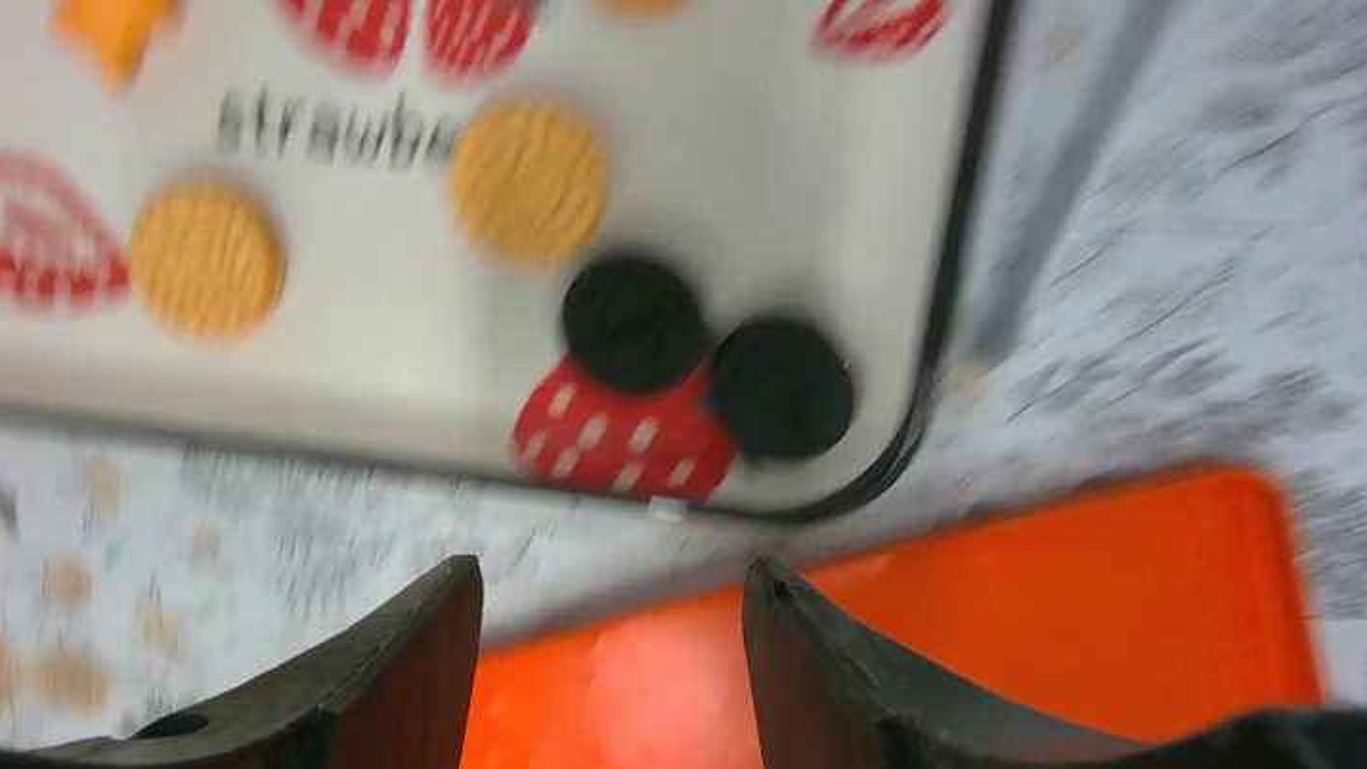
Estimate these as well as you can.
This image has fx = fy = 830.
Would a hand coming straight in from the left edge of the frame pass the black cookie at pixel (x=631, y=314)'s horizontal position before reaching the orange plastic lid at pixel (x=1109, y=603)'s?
yes
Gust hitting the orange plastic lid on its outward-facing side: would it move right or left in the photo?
left
